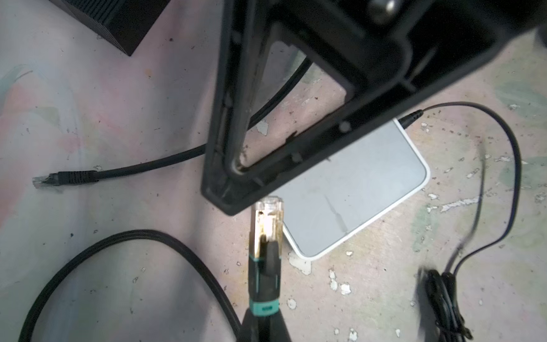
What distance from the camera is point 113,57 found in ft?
0.60

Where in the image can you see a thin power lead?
(517, 158)

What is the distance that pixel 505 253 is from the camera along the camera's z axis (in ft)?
0.53

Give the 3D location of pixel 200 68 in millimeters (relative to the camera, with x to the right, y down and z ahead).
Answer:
(-62, -79, 184)

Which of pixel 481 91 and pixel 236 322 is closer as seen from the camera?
pixel 236 322

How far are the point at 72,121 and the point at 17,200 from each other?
0.07 m

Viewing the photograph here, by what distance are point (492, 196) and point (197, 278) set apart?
23.4cm

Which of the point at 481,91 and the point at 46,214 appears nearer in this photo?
the point at 46,214

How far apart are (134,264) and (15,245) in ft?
0.33

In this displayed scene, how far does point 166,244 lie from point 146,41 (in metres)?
0.16

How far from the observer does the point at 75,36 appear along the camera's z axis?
0.19m

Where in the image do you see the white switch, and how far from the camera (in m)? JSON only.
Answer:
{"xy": [359, 184], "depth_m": 0.146}

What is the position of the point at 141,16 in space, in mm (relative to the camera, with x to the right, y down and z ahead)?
(-108, -116, 178)

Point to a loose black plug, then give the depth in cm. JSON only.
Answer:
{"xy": [62, 178], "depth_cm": 15.6}

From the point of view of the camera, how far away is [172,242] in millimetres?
155

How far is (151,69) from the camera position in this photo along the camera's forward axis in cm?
18.2

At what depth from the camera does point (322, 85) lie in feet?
0.60

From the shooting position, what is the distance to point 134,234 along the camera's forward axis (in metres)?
0.15

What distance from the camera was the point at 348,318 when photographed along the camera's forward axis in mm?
149
